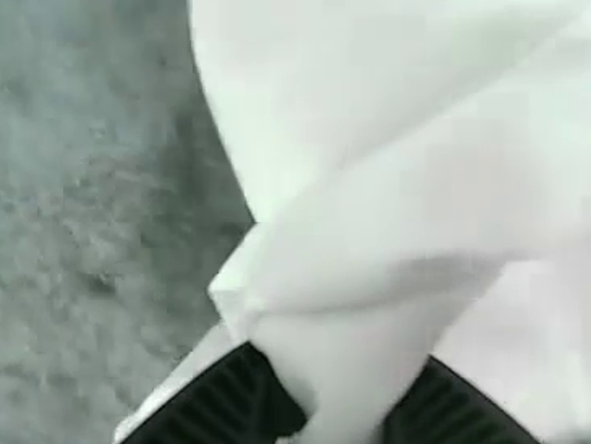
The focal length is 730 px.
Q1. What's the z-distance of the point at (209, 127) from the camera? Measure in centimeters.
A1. 19.2cm

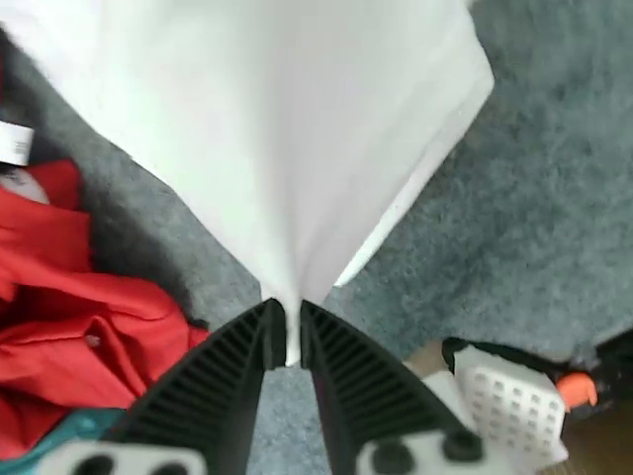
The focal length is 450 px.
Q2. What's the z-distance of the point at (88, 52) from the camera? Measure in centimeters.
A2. 16.0cm

